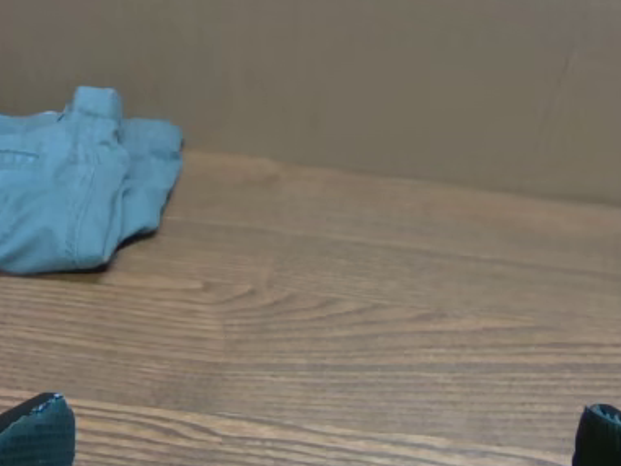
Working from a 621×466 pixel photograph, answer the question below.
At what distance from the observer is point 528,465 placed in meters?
0.291

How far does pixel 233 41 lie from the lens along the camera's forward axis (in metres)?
0.557

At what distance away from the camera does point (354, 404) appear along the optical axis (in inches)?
12.41

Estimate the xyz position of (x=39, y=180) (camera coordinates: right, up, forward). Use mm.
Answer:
(-219, 43, 434)

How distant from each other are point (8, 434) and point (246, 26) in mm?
529

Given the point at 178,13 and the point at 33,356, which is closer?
the point at 33,356

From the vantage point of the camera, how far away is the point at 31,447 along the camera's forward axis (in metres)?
0.084

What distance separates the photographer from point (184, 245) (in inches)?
17.56

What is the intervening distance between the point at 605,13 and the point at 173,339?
510 mm

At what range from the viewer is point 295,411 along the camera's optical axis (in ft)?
1.007

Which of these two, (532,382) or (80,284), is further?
(80,284)

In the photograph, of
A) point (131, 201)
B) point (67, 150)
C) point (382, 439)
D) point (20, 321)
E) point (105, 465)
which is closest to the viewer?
point (105, 465)

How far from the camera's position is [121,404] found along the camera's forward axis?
29.8cm

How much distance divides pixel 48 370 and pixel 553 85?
1.762ft

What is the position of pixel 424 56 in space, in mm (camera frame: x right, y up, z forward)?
(119, 185, 551)

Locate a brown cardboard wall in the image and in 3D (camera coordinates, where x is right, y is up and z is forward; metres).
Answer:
[458,56], at (0.155, 0.185, 0.549)

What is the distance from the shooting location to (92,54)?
0.576 m

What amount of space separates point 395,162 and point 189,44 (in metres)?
0.259
